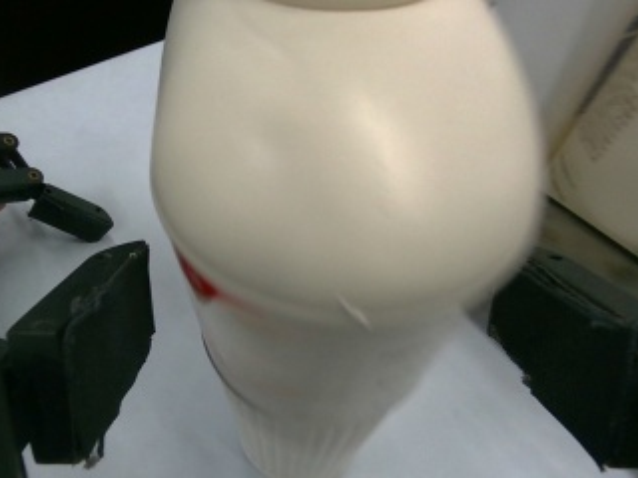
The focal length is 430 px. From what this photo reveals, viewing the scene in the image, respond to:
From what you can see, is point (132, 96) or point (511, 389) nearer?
point (511, 389)

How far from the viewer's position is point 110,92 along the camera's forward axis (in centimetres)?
32.8

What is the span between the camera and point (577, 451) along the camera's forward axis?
0.20m

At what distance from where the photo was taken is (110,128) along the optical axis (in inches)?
11.96

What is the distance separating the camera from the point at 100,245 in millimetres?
245

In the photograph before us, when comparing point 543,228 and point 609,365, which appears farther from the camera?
point 543,228

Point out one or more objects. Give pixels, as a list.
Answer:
- bottle (339,200)

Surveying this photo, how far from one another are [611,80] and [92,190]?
0.903ft

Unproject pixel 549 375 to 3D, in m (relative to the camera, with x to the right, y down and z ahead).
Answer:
(0.042, 0.025, 0.082)

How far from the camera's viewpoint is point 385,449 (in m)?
0.19

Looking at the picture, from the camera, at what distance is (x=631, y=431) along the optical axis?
69 mm

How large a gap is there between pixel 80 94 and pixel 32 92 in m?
0.04

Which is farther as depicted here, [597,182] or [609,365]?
[597,182]

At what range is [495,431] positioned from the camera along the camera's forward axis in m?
0.20

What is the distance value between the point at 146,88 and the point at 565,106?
287 millimetres

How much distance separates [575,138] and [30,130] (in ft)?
1.10

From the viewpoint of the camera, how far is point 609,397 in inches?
2.77

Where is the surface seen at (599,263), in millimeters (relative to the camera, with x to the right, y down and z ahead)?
(110, 10, 180)
